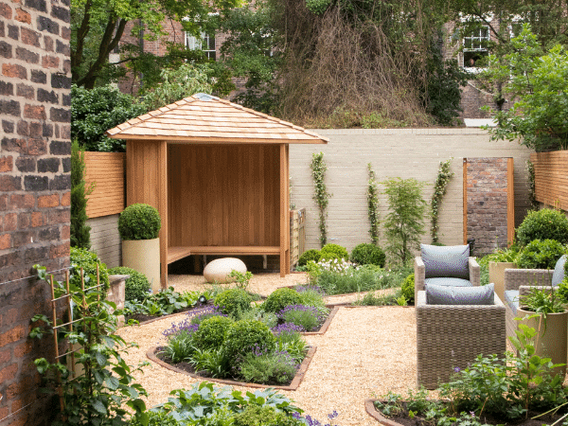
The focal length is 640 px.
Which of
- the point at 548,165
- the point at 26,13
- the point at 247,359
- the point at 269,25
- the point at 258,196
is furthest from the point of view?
the point at 269,25

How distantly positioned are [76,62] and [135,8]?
10.3ft

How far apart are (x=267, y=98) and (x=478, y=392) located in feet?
47.2

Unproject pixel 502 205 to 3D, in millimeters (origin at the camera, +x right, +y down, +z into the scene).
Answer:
(4456, -145, 12993)

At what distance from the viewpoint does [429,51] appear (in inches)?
668

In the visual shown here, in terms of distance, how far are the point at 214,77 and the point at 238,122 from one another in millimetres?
6806

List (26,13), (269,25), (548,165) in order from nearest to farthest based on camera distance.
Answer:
1. (26,13)
2. (548,165)
3. (269,25)

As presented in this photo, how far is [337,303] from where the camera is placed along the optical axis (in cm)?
893

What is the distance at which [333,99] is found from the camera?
608 inches

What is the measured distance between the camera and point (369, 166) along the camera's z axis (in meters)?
12.7

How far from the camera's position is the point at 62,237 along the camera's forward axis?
3.55 m

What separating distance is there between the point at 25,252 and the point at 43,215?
0.75 ft

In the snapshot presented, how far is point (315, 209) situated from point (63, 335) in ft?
31.5

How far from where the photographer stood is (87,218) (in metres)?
8.77

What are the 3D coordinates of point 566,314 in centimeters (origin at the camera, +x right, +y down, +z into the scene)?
(227, 82, 509)

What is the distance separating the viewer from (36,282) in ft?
11.0

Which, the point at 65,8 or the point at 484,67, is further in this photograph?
the point at 484,67

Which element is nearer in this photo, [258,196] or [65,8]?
[65,8]

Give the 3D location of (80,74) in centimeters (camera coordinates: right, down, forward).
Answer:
(-542, -371, 1748)

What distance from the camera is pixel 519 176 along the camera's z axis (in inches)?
482

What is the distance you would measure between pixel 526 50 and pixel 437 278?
502 cm

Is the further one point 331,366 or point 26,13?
point 331,366

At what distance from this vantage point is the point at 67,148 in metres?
3.60
